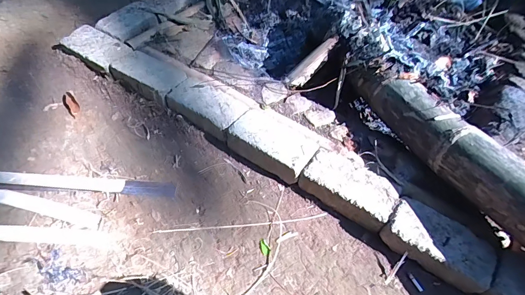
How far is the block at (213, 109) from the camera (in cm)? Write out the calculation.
Edge pixels: (176, 86), (234, 122)
True size ≈ 18.6 cm
Apparent size = √((234 - 176)² + (122 - 86)²) = 68 px
Focal length ≈ 330 px
Distance = focal length × true size / apparent size = 330 × 18.6 / 68 = 90.3 cm
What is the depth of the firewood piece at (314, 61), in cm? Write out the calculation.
Edge pixels: (338, 36), (289, 86)
True size ≈ 21.5 cm
Apparent size = √((338 - 289)² + (86 - 36)²) = 70 px
Distance = focal length × true size / apparent size = 330 × 21.5 / 70 = 101.4 cm
